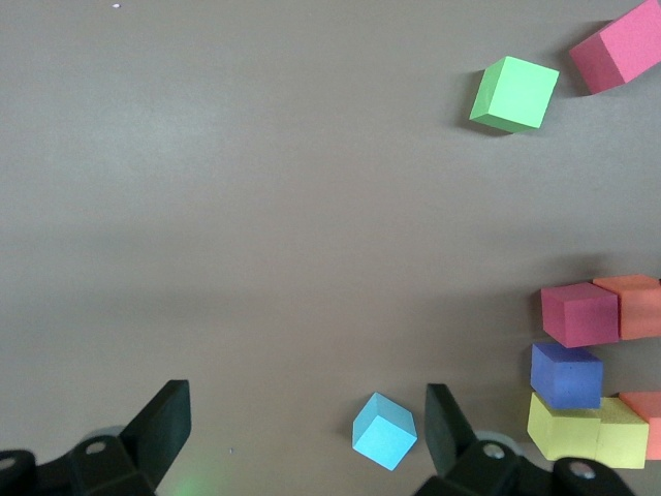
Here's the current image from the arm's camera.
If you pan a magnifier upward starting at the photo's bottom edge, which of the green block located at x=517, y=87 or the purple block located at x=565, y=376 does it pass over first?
The purple block.

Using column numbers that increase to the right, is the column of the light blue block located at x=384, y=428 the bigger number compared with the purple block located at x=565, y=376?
No.

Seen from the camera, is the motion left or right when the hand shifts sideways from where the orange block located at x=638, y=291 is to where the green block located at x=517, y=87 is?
Left.

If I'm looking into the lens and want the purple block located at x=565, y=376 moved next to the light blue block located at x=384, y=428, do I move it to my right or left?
Right.

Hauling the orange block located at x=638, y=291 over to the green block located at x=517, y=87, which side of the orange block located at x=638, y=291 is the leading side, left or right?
Left.

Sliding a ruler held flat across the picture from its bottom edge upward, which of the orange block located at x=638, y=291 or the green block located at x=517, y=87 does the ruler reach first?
The orange block.

